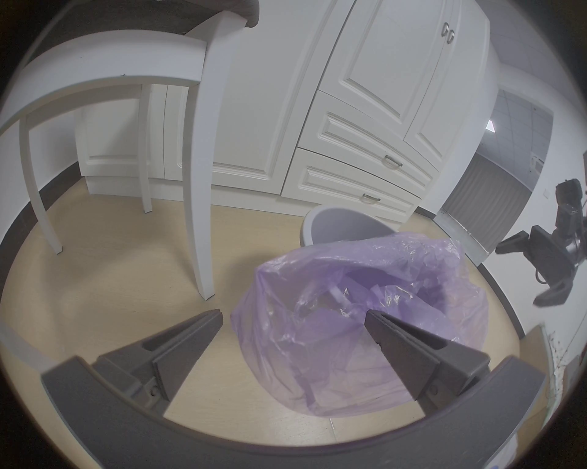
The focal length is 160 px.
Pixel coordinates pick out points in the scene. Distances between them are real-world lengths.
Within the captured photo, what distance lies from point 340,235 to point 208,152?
242mm

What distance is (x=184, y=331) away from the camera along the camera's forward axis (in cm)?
5.8

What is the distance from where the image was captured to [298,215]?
2.160 feet

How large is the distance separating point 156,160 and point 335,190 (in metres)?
0.638

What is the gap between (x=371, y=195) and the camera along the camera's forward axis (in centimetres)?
65.6

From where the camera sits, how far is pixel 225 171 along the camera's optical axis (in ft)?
1.511

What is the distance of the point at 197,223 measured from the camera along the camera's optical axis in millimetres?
178

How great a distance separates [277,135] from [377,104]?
1.154 feet

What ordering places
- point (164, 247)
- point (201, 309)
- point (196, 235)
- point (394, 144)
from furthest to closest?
point (394, 144) > point (164, 247) > point (201, 309) > point (196, 235)

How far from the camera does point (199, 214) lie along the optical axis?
172 millimetres

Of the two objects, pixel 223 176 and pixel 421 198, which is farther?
pixel 421 198

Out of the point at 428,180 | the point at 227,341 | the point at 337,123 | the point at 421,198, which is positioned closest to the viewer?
the point at 227,341

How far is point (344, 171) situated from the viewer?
54.8cm

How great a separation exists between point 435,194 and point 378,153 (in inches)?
72.53

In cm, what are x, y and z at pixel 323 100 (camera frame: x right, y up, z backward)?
(8.8, 38.9, -36.9)

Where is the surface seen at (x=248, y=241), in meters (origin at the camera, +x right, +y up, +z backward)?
(-0.135, -0.019, -0.463)

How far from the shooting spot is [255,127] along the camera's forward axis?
1.284 ft

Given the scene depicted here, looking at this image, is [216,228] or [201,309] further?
[216,228]

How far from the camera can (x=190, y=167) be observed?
0.433ft

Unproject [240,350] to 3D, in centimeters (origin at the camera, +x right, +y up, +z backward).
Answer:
(-9.5, -21.1, -24.0)

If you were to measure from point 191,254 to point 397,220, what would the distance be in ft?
3.226

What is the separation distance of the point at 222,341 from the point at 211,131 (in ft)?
1.051

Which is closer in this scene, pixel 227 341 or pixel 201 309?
pixel 227 341
